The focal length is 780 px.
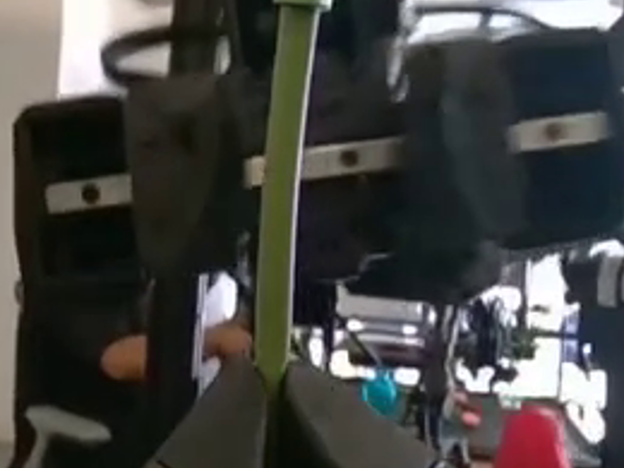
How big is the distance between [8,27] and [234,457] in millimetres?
4408

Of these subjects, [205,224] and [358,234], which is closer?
[205,224]

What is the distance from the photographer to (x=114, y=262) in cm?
23.4

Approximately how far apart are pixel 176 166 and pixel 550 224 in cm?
10.8

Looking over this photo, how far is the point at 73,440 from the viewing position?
86.94 inches

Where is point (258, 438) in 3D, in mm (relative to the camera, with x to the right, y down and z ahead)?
(-6, 21, 80)

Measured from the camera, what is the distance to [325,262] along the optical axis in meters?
0.240

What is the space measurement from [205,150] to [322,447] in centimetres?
14.6

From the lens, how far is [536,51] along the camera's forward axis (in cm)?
23.7

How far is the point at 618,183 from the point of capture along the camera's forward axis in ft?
0.773

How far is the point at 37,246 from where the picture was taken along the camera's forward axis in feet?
0.743

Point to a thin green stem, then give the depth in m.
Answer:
(291, 133), 0.102 m

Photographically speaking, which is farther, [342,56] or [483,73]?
[342,56]

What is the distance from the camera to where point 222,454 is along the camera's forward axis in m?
0.074

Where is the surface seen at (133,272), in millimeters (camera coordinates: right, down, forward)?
(-54, 11, 230)

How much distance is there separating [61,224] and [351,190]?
0.087 meters

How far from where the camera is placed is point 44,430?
2228mm
